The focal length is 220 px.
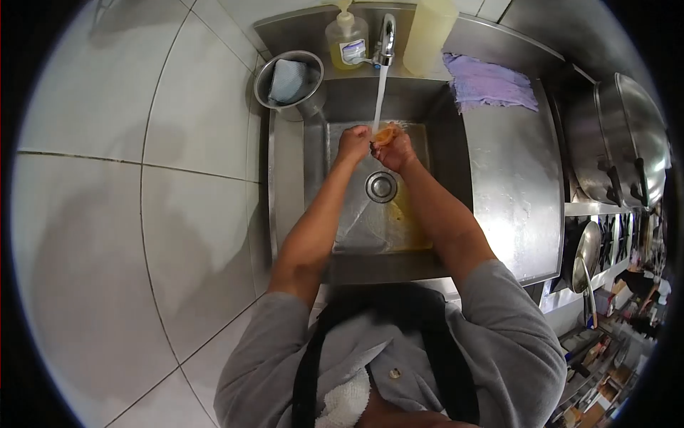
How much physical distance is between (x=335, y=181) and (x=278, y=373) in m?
0.34

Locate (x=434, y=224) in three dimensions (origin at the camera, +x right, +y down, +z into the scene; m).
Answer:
(0.151, 0.013, 0.355)

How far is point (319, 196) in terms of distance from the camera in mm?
407

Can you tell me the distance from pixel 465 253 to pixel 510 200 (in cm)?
33.5

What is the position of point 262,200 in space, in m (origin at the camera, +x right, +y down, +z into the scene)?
(-0.225, -0.042, 0.558)

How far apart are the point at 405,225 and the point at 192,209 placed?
0.69 metres

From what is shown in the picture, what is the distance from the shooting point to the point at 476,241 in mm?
296

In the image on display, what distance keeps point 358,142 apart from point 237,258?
366 millimetres

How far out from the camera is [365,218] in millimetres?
799

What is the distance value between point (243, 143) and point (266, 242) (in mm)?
260

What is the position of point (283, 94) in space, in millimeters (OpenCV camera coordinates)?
(-147, -283, 438)

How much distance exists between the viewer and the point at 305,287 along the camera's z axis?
0.32 meters

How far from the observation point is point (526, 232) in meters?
0.47

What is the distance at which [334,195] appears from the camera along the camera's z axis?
0.41 metres

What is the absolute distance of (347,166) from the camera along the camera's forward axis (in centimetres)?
42.8

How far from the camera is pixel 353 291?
0.49 metres

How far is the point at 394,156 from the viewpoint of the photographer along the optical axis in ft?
1.57
